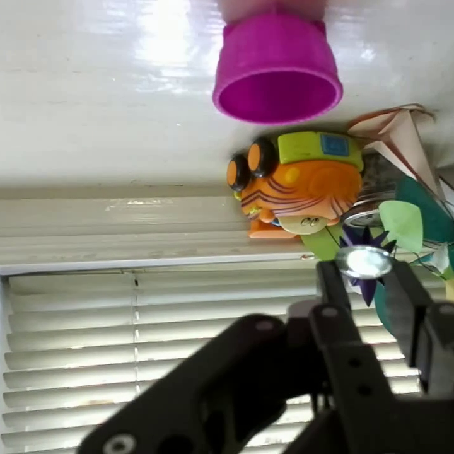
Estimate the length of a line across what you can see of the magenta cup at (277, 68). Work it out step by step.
Real size ≈ 5.1 cm
Edges: (217, 68), (336, 68)
Apparent size = 336 - 217 = 119 px
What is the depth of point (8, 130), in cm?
30.6
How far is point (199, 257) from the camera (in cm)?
47.2
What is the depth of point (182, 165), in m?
0.404
